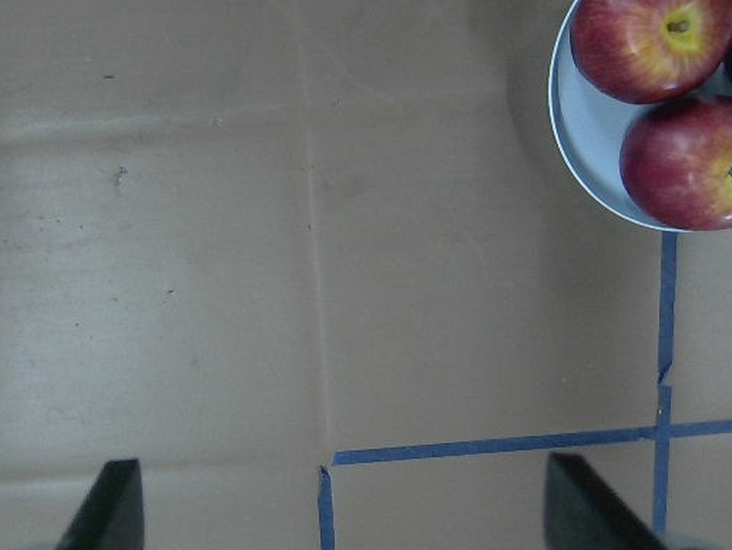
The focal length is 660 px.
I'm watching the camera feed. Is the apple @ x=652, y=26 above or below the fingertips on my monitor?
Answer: The apple @ x=652, y=26 appears above the fingertips in the picture.
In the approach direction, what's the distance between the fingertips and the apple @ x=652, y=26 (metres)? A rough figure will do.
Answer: Close to 0.19 m.
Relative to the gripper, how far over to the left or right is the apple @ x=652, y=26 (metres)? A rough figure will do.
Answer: My estimate is 0.17 m to the right.
